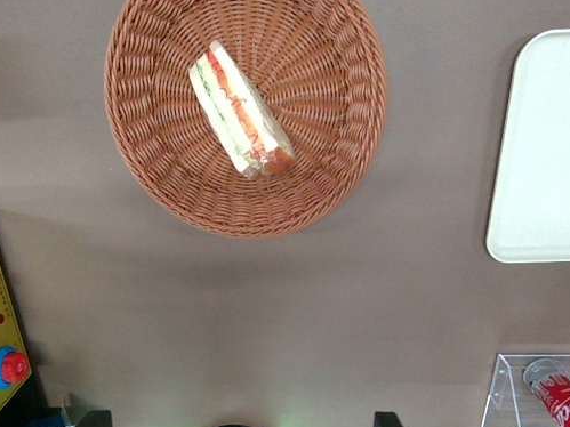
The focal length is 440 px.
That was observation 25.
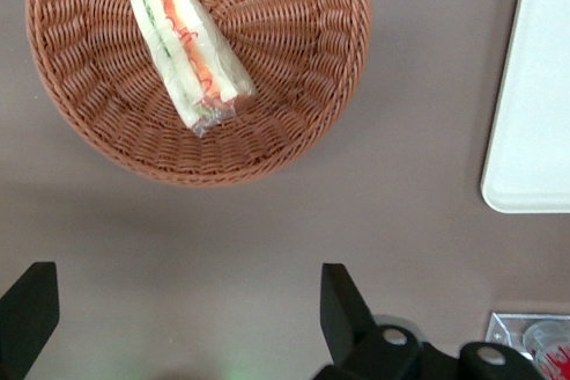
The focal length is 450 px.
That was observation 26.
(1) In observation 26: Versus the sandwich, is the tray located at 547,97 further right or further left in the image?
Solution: right
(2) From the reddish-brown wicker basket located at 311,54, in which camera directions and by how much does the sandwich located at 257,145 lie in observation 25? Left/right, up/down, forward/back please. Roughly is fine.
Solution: 5 centimeters to the left, 12 centimeters down and 6 centimeters back
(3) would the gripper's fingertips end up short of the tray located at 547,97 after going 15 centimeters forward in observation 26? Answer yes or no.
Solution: yes
